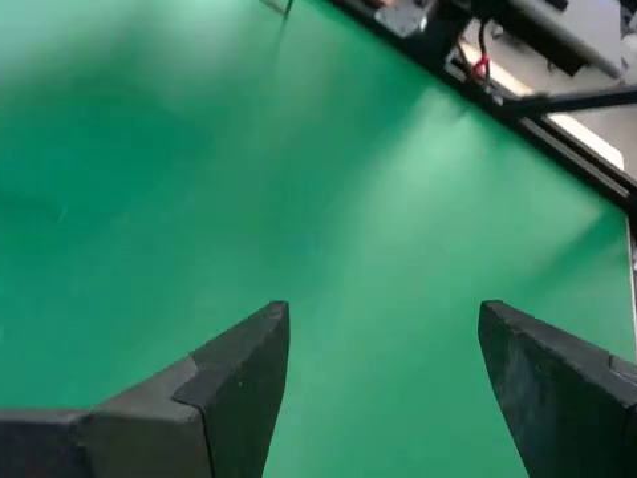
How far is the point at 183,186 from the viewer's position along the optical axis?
0.317m

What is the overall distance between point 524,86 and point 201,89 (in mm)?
530

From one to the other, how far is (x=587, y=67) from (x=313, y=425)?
831mm

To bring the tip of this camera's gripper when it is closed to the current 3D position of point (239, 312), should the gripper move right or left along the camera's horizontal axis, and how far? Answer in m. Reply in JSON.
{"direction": "left", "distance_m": 0.067}

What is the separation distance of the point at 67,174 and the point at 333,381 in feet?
0.715

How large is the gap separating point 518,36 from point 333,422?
799mm

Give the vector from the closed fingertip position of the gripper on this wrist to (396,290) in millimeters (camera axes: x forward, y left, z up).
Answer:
(224, -43, -20)

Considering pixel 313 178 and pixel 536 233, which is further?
pixel 536 233

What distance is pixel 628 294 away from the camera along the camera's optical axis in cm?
44.9

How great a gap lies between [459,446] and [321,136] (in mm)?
285

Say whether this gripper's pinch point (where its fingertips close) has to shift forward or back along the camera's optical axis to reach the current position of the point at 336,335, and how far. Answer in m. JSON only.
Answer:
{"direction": "forward", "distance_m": 0.182}

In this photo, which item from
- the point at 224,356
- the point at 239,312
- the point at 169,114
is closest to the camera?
the point at 224,356

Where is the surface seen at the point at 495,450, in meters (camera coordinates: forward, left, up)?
(0.281, -0.120, -0.144)

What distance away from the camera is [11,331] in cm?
22.6

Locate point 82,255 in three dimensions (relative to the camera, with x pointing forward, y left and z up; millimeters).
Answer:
(261, 138, -10)

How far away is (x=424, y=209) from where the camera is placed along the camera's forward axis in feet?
1.319

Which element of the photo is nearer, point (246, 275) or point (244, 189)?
point (246, 275)

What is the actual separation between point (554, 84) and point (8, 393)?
0.892 metres

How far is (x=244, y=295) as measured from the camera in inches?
11.19

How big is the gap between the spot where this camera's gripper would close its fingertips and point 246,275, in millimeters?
196

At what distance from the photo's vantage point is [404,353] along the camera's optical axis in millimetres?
301

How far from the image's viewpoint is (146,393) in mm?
63

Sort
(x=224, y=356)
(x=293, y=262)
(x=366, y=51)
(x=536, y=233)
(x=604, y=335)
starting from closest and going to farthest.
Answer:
1. (x=224, y=356)
2. (x=293, y=262)
3. (x=604, y=335)
4. (x=536, y=233)
5. (x=366, y=51)

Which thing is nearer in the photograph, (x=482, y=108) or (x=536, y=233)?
(x=536, y=233)

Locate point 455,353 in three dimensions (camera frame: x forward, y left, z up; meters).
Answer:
(0.317, -0.104, -0.087)

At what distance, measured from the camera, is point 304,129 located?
406 mm

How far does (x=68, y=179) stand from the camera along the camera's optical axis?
0.287 m
